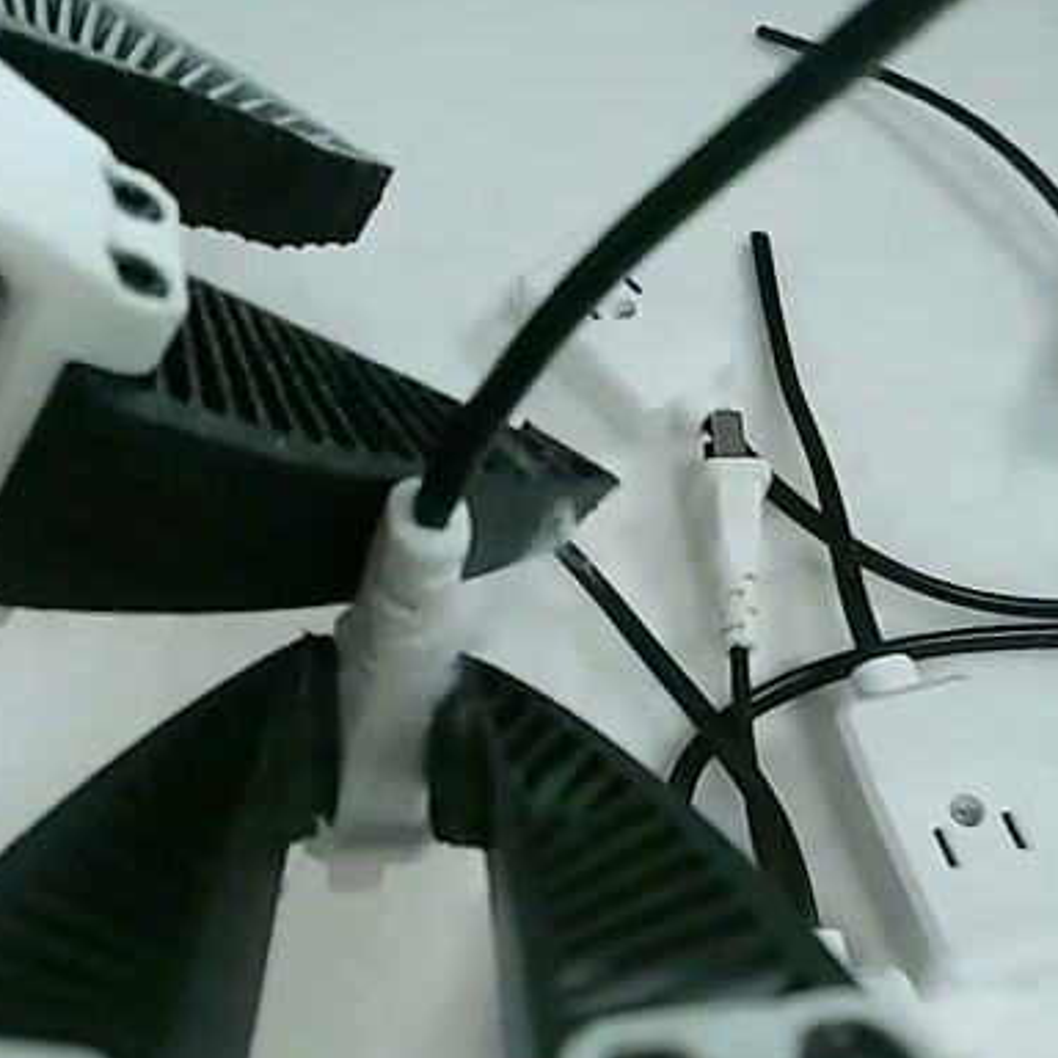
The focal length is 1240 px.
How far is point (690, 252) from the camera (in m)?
0.31
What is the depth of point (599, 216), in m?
0.32
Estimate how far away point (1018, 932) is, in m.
0.20
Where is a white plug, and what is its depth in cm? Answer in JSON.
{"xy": [976, 841], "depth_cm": 20.4}
